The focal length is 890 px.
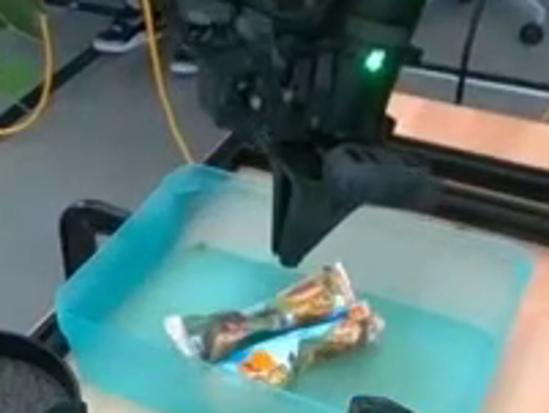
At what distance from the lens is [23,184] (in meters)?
2.31

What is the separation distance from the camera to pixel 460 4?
3323mm

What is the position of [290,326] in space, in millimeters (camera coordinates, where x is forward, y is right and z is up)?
(599, 9, -81)

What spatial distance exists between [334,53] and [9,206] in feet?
6.17

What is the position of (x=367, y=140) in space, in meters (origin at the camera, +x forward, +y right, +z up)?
(0.504, 0.047, 0.035)

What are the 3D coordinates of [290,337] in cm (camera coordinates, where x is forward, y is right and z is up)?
(58.3, 0.8, -8.6)

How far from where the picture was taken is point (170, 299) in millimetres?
646

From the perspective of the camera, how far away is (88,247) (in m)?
0.69

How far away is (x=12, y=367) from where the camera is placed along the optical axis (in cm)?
46.7

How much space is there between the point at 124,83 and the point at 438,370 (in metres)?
2.33

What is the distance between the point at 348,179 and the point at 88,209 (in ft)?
0.87

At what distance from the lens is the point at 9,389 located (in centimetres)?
45.4

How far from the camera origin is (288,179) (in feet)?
1.71

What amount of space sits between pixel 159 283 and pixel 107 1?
287.8 centimetres

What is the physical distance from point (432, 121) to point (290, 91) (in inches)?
16.11

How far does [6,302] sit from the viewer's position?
6.267 ft

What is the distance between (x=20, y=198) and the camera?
2258 millimetres
